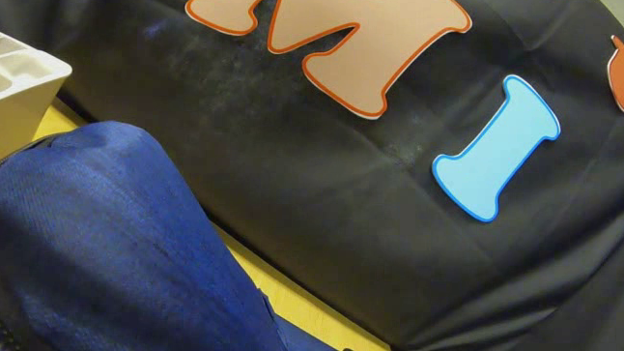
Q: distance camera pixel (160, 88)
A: It's 18.8 in away.
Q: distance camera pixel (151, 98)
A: It's 19.0 in away.
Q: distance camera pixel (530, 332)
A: It's 21.8 in away.
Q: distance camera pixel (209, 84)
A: It's 18.6 in away.
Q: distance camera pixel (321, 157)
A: It's 19.5 in away.
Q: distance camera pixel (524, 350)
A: It's 21.0 in away.
